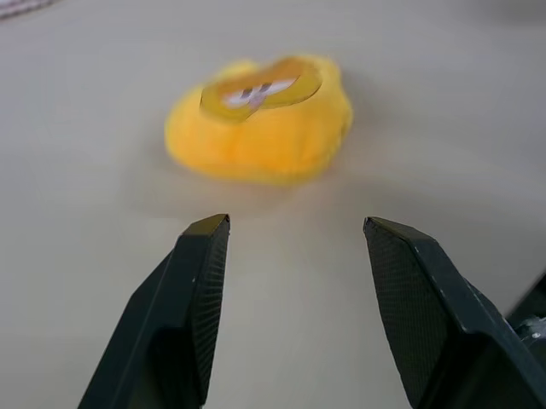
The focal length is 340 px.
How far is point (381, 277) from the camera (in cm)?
9.1
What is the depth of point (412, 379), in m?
0.070
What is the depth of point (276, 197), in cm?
20.0
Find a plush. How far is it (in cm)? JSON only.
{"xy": [268, 123], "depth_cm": 18.0}
